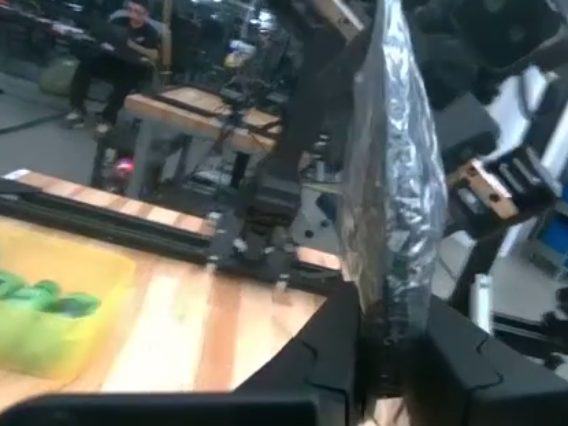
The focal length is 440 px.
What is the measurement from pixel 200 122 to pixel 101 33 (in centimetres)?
285.1

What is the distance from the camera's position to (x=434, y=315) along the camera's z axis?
0.263ft

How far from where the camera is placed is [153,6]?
4.216 m

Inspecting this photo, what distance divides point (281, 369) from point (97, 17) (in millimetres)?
4781

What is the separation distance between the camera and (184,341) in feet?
1.658

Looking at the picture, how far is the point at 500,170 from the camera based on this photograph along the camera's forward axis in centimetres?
23.1

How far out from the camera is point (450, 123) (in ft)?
0.692

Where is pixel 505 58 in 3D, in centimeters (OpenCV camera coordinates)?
(11.0, -7.7, 20.8)

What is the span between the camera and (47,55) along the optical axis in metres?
4.281

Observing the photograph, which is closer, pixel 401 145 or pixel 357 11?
pixel 401 145

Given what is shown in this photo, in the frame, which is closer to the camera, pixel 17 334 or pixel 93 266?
pixel 17 334

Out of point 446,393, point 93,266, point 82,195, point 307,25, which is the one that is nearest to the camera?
point 446,393

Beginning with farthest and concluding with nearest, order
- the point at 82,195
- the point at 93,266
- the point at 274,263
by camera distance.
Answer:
the point at 82,195
the point at 274,263
the point at 93,266

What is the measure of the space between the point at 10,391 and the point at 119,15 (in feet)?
14.626

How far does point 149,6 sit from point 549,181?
4.613 metres

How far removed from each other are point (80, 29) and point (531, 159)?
458.0 cm

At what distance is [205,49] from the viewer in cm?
427.3

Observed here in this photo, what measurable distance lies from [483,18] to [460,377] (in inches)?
7.74

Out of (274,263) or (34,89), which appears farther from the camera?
(34,89)

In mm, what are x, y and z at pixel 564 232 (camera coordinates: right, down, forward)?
(3171, 215, 4651)

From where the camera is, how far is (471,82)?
22.1cm

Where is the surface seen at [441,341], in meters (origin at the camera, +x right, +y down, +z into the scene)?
(0.026, 0.021, 0.070)

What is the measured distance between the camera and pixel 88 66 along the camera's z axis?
4228 mm
